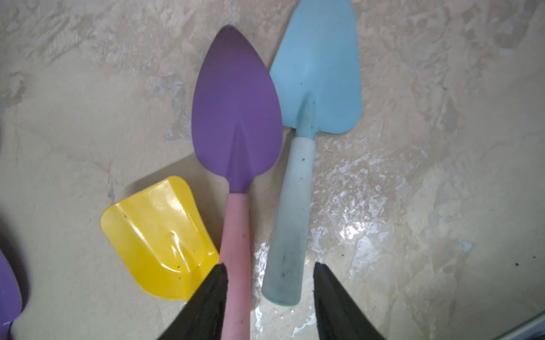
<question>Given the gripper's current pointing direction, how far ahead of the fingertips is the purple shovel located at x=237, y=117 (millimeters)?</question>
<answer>88 mm</answer>
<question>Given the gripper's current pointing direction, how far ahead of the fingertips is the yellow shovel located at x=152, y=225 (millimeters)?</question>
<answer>52 mm</answer>
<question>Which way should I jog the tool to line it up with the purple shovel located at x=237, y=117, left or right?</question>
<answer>left</answer>
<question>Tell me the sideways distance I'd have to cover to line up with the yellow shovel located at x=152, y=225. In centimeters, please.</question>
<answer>9.3 cm to the left</answer>
